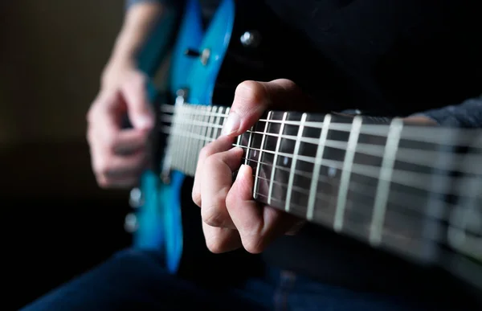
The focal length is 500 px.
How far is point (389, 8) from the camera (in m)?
0.24
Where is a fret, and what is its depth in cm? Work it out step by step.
Pixel: (385, 180)
Opposite edges: (372, 244), (396, 119)
Size in pixels = sqrt((396 - 372)^2 + (244 - 119)^2) = 127 px
Physical size ≈ 4.5 cm
Depth = focal length * physical size / size in pixels = 500 * 4.5 / 127 = 17.7 cm
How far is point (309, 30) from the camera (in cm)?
24.4
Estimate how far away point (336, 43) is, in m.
0.24
